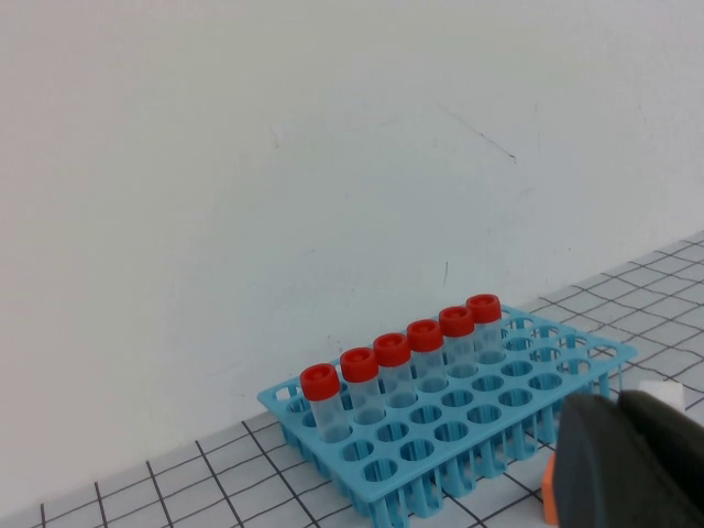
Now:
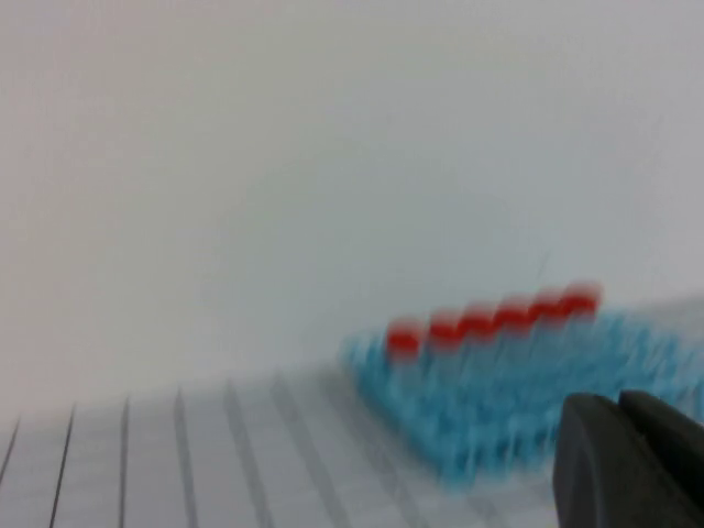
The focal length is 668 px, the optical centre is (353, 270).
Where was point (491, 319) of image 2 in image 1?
[402, 348]
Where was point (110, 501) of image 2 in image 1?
out of view
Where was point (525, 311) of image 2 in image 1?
[433, 333]
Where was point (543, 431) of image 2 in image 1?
[466, 458]
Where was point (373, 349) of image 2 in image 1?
[291, 396]
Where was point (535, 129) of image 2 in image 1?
[413, 153]
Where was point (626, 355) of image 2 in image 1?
[531, 361]
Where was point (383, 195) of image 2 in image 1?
[277, 240]
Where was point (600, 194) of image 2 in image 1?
[484, 204]
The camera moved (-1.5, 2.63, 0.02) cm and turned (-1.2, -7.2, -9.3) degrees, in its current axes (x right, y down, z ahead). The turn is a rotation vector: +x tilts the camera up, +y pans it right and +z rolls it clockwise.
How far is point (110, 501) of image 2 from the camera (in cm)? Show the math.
Same point in image 1: out of view, so can't triangulate
Depth by eye ≈ 51.1 cm
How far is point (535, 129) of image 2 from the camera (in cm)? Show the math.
Same point in image 1: (413, 153)
Lens distortion: small
Corrected for the turn = (413, 153) rotated by (1.2, 7.2, 9.3) degrees = (519, 154)
Disparity in y = 154 - 129 = 25 px
Pixels from centre = 154 - 270 = -116 px
Depth = (focal length * move down - pixels from centre * move ahead) / disparity = (668 * 2.63 - (-116) * 0.02) / 25 = (1756.84 - (-2.32)) / 25 = 1759.16 / 25 = 70.4 cm
